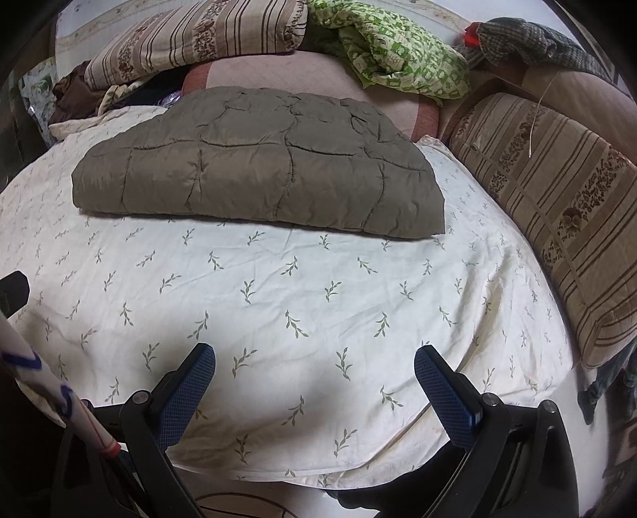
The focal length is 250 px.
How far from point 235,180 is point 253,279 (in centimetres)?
10.1

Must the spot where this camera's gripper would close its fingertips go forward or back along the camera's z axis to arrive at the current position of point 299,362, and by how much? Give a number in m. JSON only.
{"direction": "forward", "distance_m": 0.053}

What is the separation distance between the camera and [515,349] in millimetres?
210

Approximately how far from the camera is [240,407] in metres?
0.15

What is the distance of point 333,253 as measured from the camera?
0.27 meters

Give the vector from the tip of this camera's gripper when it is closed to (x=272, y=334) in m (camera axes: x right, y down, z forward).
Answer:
(-0.035, 0.012, 0.063)

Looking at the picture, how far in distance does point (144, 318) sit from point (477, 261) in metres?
0.41

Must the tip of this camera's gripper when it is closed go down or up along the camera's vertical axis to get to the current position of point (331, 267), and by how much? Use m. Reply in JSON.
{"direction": "up", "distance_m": 0.044}

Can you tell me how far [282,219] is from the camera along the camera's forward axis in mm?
263

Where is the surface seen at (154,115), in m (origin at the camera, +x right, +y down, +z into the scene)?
(-0.466, -0.461, 0.481)

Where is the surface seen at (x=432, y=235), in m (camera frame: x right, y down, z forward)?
(0.157, -0.052, 0.295)

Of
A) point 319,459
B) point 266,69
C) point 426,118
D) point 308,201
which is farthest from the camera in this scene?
point 426,118

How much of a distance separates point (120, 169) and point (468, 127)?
2.816 ft

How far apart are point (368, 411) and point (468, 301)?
171 millimetres

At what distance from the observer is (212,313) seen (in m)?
0.19

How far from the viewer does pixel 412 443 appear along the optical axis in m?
0.16

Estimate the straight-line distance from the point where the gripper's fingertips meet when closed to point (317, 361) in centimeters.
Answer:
6.4

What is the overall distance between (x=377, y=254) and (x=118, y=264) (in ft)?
0.98

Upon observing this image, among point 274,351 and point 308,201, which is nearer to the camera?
point 274,351

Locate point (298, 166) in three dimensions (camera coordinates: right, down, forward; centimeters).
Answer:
(-1.7, -10.9, 23.1)

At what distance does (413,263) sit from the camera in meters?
0.27

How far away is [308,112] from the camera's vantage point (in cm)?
29.3

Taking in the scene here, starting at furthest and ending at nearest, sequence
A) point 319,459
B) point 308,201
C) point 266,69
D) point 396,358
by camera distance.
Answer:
point 266,69 → point 308,201 → point 396,358 → point 319,459

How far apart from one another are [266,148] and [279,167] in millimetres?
28

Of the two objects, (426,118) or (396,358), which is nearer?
(396,358)

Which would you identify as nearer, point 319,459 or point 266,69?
point 319,459

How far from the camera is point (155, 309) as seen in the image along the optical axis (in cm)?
18.4
